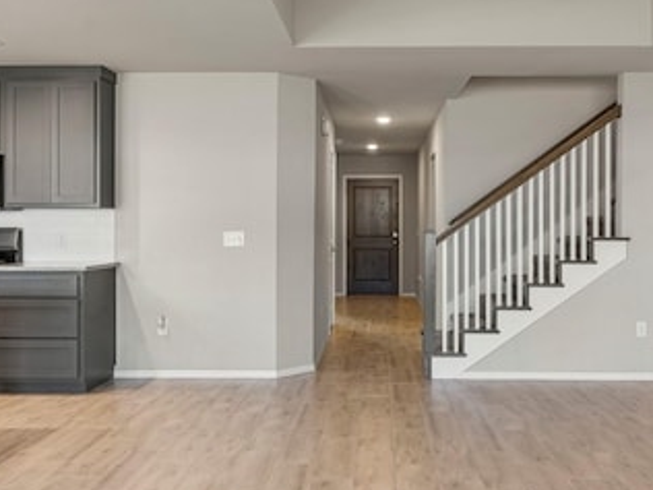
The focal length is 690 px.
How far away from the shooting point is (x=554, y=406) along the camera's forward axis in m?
4.65

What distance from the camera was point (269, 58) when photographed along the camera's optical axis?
5.07 m

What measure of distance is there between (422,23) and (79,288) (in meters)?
3.09

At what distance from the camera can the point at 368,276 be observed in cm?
1202

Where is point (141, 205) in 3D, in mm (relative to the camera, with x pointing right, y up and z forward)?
(-1486, 322, 5670)

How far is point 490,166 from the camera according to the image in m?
6.70

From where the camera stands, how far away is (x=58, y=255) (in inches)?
226

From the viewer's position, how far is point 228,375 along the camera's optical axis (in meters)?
5.62

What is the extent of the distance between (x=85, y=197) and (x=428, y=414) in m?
3.09

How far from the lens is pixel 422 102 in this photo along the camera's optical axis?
6.76m

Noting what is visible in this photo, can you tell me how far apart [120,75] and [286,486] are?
12.4ft

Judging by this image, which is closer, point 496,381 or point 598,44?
point 598,44

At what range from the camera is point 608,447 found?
12.2 feet

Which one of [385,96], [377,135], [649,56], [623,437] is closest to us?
[623,437]

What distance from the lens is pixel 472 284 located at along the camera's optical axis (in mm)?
6087

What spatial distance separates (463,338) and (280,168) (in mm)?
2025

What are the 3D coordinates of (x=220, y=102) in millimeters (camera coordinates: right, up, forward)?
(-851, 1157, 5600)

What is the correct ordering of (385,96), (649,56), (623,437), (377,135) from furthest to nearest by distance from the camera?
(377,135) → (385,96) → (649,56) → (623,437)

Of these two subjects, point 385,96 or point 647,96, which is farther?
point 385,96

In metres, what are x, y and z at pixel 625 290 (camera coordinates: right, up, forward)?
(2.41, -0.37, 5.39)

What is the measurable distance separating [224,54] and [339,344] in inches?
133

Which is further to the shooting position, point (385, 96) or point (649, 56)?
point (385, 96)

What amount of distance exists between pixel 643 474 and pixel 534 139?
4.01 m
